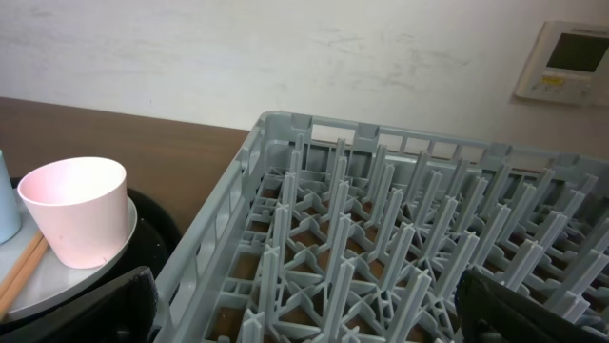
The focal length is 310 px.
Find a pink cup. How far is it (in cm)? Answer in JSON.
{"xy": [72, 191], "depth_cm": 28.7}
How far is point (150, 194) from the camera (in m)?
0.41
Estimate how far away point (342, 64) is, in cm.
55.5
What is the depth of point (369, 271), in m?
0.31
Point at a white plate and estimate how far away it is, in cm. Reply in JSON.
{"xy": [58, 281], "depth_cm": 27.3}
